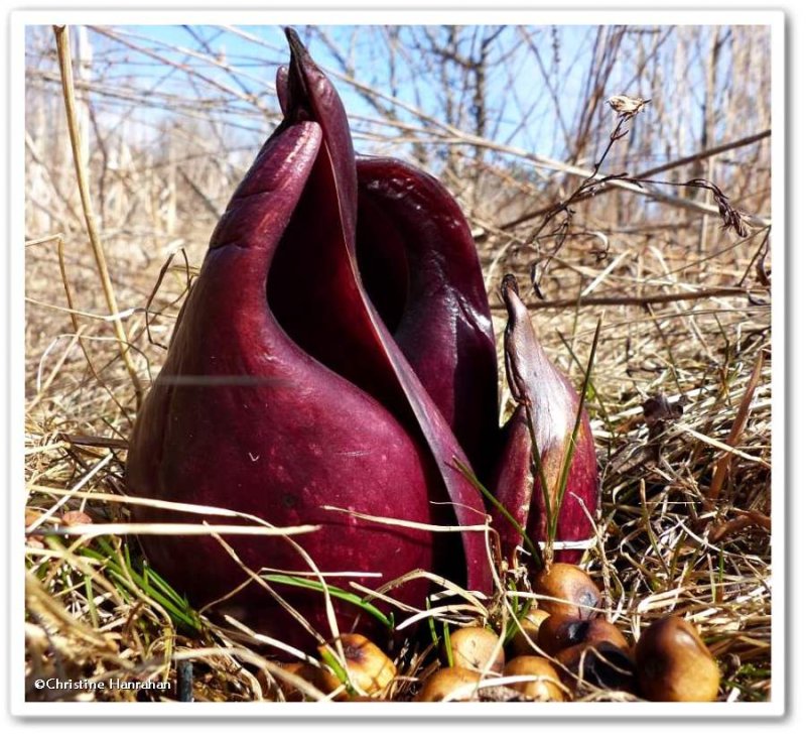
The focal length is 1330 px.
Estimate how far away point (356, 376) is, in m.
0.282
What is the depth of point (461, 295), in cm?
32.2
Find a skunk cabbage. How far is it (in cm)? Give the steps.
Position in the image: (323, 379)
Edges: (293, 641), (298, 41)
Apparent size = sqrt((298 - 293)**2 + (641 - 41)**2) = 600 px
Real size ~ 12.5 cm
Depth = focal length * real size / apparent size = 1330 * 12.5 / 600 = 27.7 cm
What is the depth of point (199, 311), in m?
0.270
